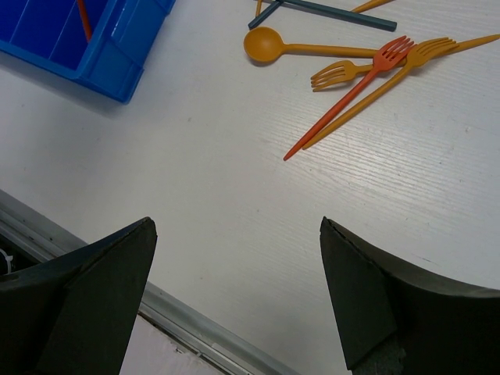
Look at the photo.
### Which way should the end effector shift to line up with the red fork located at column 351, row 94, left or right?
right

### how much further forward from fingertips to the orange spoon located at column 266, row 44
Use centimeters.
roughly 27.2 cm

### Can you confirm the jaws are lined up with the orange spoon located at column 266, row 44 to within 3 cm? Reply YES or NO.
NO

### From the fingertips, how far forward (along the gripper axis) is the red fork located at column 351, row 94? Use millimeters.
roughly 199 mm

